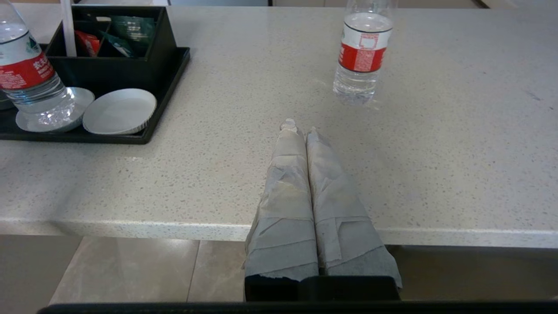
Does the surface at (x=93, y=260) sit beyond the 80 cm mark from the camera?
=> yes
